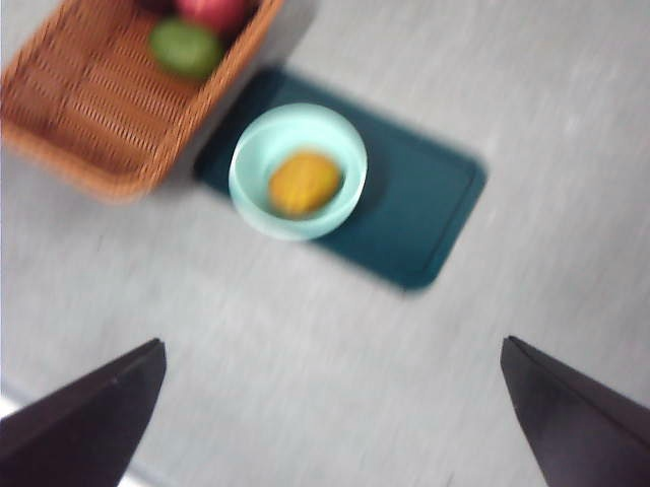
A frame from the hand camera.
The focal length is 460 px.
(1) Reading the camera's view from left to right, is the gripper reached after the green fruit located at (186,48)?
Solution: yes
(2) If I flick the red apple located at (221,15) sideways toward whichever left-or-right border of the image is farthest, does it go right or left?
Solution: right
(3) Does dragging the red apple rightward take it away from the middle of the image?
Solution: no
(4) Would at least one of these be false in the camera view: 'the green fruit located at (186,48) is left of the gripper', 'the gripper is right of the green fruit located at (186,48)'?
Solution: no
